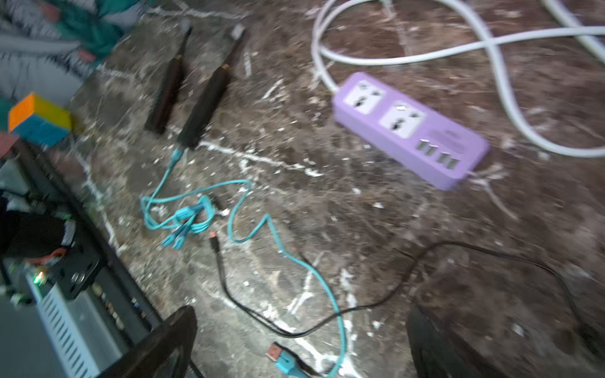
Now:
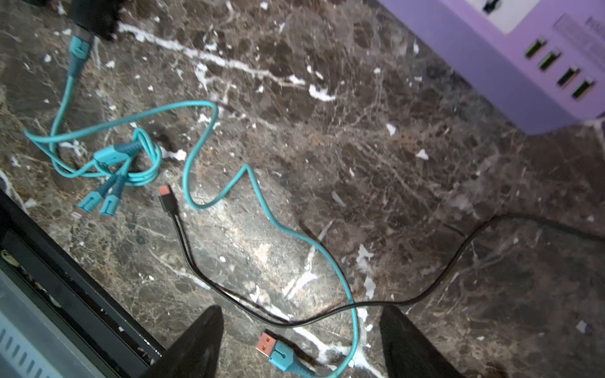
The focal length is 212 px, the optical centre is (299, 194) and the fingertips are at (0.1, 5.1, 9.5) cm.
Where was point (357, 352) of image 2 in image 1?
[345, 361]
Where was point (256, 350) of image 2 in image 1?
[266, 361]
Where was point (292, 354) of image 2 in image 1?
[294, 361]
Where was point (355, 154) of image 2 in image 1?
[336, 207]
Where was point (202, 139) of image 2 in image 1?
[240, 201]
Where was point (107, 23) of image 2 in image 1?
[194, 141]
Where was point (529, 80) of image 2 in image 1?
[422, 161]
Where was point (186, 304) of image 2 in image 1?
[216, 321]
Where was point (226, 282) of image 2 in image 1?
[247, 301]
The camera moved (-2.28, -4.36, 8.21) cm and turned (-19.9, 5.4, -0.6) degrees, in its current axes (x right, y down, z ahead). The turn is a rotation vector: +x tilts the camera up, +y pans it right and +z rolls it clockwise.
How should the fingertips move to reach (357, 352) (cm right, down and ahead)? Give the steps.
Same point in image 1: (345, 361)
Lens distortion: small
Corrected for the turn = (345, 361) rotated by (19.9, -5.4, 0.6) degrees = (317, 263)
Parallax in y = 263 - 352 = -89 px
Pixels from centre = 263 - 194 = 69 px
Depth = (focal length * move down - pixels from centre * move ahead) / parallax = (212 * (-4.36) - 69 * 8.21) / (-89) = (-924.32 - 566.49) / (-89) = -1490.81 / (-89) = 16.8 cm
Right of the camera ≈ 4.5 cm
Down from the camera ≈ 11.7 cm
From the fingertips = (right, down, depth) - fingertips = (4.5, 11.7, 16.8) - (0.1, 5.1, 9.5) = (4.4, 6.6, 7.3) cm
Would the fingertips close on that exact spot? no
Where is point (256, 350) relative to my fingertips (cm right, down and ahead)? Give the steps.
Same point in image 1: (266, 361)
Lens distortion: small
Corrected for the turn = (266, 361) rotated by (19.9, -5.4, 0.6) degrees = (252, 266)
Parallax in y = 266 - 350 = -84 px
Pixels from centre = 266 - 194 = 72 px
Depth = (focal length * move down - pixels from centre * move ahead) / parallax = (212 * (-4.36) - 72 * 8.21) / (-84) = (-924.32 - 591.12) / (-84) = -1515.44 / (-84) = 18.0 cm
Right of the camera ≈ -3.7 cm
Down from the camera ≈ 12.4 cm
From the fingertips = (right, down, depth) - fingertips = (-3.7, 12.4, 18.0) - (0.1, 5.1, 9.5) = (-3.8, 7.3, 8.5) cm
Would the fingertips close on that exact spot? no
